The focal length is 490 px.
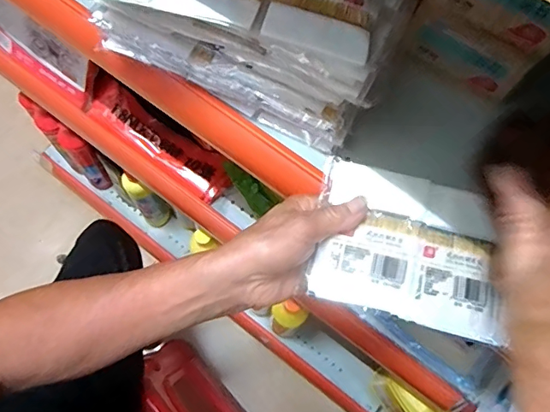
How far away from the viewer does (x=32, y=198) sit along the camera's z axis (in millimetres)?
1268

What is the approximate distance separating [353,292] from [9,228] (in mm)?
1194

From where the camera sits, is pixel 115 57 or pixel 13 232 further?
pixel 13 232

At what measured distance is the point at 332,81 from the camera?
325 millimetres

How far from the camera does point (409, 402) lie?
78.3cm

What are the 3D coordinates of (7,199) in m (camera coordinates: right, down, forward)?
(-0.702, -0.017, 1.260)

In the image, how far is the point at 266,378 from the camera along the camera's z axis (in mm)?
1136

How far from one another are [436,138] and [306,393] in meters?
0.820

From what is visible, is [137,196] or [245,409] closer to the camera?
[137,196]

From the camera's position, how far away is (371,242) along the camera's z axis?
354 mm

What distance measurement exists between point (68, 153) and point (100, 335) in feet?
2.266

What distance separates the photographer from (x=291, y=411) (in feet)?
3.637

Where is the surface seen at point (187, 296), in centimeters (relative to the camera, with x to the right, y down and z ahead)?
(-6.1, 6.3, 33.6)

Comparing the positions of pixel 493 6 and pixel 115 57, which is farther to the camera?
pixel 115 57

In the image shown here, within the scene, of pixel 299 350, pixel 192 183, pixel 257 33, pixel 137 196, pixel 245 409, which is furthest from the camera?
pixel 245 409

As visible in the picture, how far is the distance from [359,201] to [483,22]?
0.172 m

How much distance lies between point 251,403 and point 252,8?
100.8cm

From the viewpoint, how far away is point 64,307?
332mm

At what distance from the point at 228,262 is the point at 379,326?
1.148 feet

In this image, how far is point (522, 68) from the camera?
391mm

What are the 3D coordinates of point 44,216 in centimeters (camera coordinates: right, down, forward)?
(-61.1, 2.8, 127.5)

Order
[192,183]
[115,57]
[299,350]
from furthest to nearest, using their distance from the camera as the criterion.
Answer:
[299,350], [192,183], [115,57]

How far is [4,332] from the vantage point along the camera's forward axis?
0.322 metres
